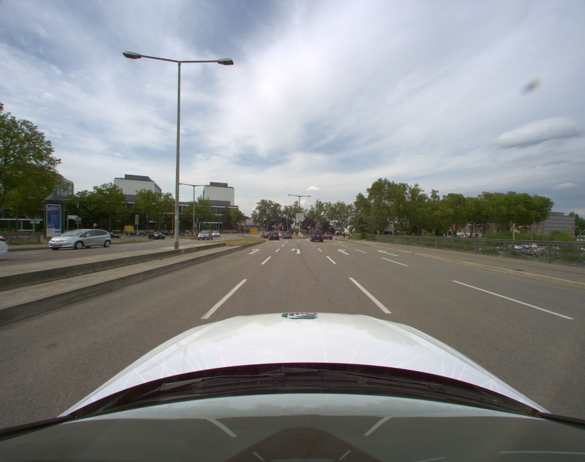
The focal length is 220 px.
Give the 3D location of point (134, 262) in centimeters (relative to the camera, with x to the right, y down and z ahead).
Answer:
(-621, 123, 839)

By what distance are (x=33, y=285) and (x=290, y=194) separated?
47.8 meters

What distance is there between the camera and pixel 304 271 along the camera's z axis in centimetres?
798

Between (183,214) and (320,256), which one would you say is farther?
(183,214)

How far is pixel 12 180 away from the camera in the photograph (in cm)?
3589

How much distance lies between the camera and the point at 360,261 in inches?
428

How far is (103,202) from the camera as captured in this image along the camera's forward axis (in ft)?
198

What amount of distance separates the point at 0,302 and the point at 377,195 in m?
79.1

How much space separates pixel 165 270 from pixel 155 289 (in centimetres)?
252

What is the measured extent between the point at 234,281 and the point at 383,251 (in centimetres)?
1370

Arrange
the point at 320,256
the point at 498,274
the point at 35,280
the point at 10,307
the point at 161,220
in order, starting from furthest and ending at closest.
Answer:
the point at 161,220 → the point at 320,256 → the point at 498,274 → the point at 35,280 → the point at 10,307

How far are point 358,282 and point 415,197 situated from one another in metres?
82.4

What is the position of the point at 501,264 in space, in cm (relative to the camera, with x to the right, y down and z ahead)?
(902, 150, 962)

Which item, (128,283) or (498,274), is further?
(498,274)

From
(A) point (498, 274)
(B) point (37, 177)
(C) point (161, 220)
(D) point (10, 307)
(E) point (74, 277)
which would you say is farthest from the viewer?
(C) point (161, 220)

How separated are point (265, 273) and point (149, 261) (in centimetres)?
512

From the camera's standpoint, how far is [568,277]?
275 inches

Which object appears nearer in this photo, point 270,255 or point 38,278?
point 38,278

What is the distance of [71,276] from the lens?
587 cm

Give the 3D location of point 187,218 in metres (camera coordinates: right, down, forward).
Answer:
(-35.66, -3.47, 71.78)

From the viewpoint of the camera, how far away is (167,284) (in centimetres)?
622

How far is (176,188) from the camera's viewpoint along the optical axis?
11.6m

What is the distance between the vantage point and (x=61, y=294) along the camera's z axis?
4482 millimetres
